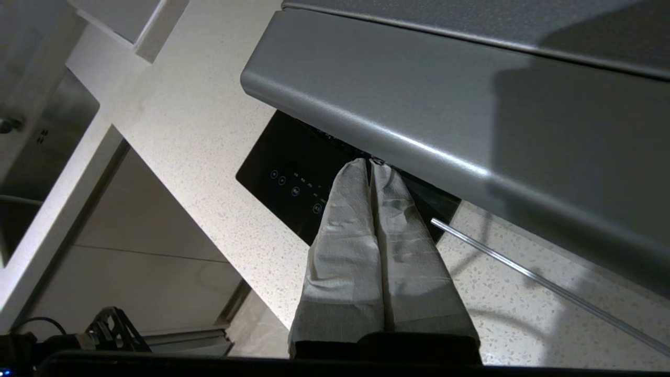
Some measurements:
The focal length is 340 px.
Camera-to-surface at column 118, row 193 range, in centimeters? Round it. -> The surface at column 118, row 193 sits about 94 centimetres away.
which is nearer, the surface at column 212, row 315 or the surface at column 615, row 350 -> The surface at column 615, row 350 is in front.
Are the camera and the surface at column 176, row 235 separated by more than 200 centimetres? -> No.
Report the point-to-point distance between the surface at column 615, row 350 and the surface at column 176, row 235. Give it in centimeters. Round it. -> That's roughly 120 centimetres.
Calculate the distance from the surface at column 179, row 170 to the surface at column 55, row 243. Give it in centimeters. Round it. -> Straight line: 62 centimetres.
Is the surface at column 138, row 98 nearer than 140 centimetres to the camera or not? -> Yes.
